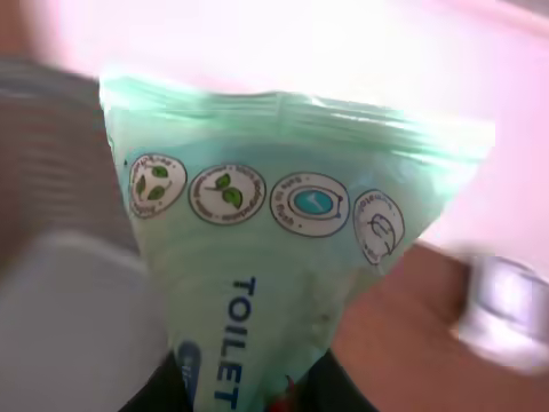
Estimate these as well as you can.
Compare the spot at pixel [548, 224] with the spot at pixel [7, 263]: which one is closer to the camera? The spot at pixel [7, 263]
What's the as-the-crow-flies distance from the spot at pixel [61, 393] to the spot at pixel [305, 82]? 47.1 cm
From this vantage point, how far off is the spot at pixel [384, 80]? 45.8 cm
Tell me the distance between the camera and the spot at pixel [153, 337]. 44.0 cm
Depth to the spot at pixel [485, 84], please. 42.2 cm
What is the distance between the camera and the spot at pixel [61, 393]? 38.4 cm
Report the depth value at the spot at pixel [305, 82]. 49.5 cm
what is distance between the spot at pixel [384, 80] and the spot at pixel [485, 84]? 10.5 cm
